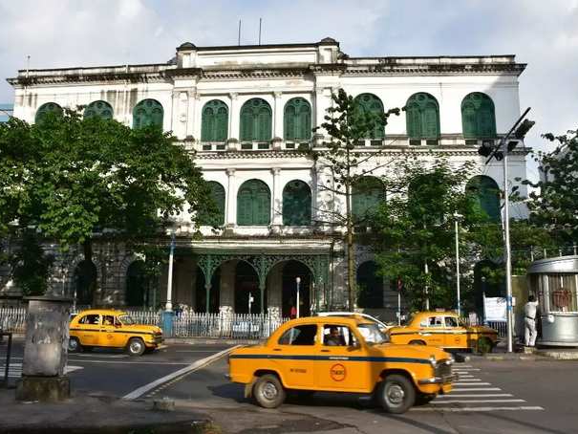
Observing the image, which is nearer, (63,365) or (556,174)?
(63,365)

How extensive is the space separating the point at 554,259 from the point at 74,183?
66.5 feet

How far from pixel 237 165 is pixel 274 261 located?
7.38 meters

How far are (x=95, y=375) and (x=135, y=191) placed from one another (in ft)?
45.6

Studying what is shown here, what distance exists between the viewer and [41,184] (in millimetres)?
25888

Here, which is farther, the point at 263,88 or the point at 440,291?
the point at 263,88

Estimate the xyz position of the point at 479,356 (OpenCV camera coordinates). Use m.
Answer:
(6.28, 4.59, 18.42)

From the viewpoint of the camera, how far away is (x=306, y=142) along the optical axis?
3513cm

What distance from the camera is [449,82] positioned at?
35.4m

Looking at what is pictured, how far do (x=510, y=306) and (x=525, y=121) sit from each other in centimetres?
634

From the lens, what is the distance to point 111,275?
114 feet

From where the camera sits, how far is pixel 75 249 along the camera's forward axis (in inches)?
1376

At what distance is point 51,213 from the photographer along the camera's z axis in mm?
25344

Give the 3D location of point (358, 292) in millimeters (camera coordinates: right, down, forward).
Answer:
(3974, 4273, 31736)

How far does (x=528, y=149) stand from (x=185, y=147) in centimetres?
2113

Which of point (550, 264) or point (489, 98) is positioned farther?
point (489, 98)

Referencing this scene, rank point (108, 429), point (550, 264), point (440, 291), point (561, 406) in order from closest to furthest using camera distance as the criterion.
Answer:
point (108, 429) < point (561, 406) < point (550, 264) < point (440, 291)

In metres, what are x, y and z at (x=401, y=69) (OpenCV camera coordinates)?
(7.17, -9.39, 35.44)

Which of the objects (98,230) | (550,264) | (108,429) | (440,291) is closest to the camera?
(108,429)

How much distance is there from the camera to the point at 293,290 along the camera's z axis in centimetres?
3503

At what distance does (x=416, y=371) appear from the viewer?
961 centimetres

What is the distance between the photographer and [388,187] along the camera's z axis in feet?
106

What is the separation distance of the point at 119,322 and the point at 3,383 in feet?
30.7
